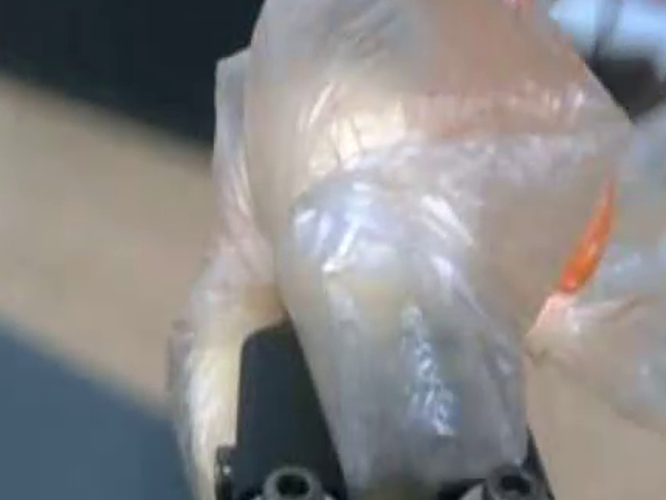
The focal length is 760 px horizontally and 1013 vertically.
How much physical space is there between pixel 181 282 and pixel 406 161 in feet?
0.710

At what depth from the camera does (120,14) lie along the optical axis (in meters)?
0.375

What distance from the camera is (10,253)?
12.90 inches

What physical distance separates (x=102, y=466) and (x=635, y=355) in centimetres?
20.8

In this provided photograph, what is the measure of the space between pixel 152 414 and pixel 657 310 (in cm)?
21.2

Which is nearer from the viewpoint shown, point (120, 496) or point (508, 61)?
point (508, 61)

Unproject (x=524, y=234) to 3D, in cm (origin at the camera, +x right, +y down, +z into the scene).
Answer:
(3.0, -0.2, 12.0)

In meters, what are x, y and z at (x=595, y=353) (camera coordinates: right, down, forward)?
(0.104, 0.031, 0.306)

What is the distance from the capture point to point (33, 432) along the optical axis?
0.259 meters

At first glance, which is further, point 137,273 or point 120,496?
point 137,273

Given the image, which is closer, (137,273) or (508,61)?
(508,61)

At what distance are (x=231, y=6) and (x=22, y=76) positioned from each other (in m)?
0.151

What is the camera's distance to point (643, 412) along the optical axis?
0.284 m

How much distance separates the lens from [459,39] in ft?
0.424

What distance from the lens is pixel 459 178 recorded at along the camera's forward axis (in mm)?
118

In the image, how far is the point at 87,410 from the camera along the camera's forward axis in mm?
267

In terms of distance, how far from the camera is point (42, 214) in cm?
34.9
